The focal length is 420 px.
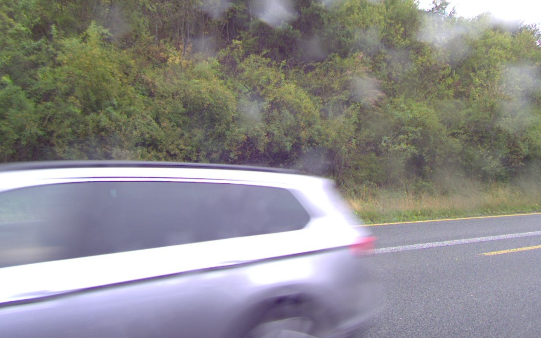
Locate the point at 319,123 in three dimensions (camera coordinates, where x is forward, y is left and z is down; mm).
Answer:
(14851, -1742, -1533)

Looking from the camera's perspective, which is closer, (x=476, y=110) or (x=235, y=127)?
(x=235, y=127)

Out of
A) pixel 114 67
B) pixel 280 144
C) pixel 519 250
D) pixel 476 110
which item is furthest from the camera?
pixel 476 110

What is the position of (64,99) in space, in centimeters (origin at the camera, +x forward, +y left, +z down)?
(1055, 520, -168)

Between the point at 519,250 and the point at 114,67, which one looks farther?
the point at 114,67

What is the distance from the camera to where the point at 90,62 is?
10.7 meters

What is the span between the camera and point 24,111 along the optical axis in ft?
30.7

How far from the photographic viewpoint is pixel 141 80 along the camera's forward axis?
14.6m

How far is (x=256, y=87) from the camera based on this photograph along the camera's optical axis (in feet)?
50.5

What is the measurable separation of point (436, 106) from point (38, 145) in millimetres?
18258

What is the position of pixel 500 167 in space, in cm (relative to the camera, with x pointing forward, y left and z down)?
(2135, -1163, -9)

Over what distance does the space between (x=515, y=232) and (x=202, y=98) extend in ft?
30.7

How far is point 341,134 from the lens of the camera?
1501 cm

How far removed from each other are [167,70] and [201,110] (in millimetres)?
1816

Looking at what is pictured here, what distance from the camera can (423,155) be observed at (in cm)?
1813

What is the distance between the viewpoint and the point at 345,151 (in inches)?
584

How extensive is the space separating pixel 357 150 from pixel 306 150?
384 centimetres

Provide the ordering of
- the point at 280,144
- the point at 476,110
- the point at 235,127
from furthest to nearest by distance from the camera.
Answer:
the point at 476,110 > the point at 280,144 > the point at 235,127

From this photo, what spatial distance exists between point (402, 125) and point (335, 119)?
380cm

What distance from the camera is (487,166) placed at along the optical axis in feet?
67.6

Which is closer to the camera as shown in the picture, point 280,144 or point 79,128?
point 79,128

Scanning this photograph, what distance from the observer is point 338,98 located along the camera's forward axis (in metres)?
16.0

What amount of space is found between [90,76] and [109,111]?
993mm
